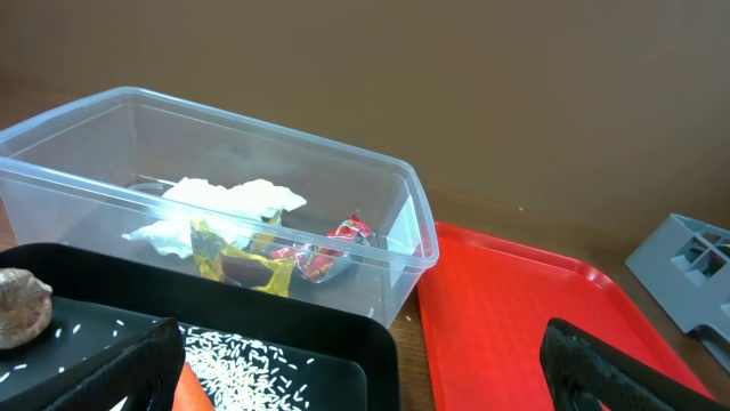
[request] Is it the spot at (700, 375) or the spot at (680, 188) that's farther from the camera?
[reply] The spot at (680, 188)
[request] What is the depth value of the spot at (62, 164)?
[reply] ~30.6cm
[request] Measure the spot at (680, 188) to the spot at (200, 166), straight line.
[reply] ~79.0cm
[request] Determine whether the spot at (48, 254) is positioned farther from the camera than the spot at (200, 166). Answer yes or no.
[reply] No
